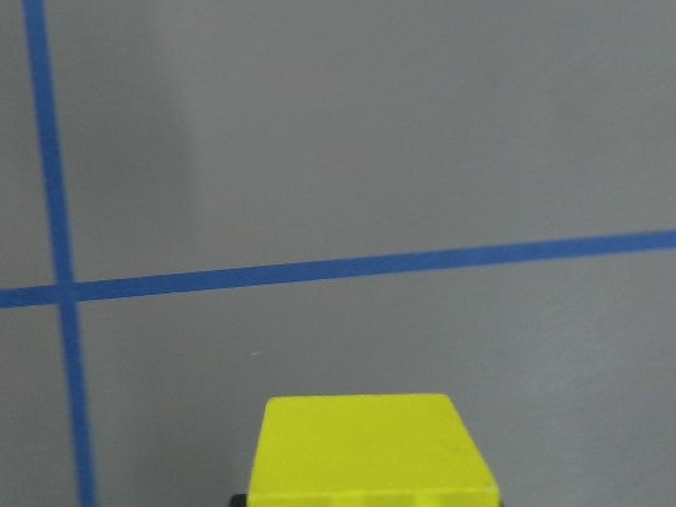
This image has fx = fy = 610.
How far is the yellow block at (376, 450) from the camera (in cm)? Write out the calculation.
Real size ≈ 4.8 cm
Endpoints: (257, 450), (477, 450)
Size in the image = 477 − 257 = 220 px
Depth = focal length × real size / size in the image = 610 × 4.8 / 220 = 13.3 cm
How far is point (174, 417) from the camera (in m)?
0.32
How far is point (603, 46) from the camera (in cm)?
30.0
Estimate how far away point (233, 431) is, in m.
0.32
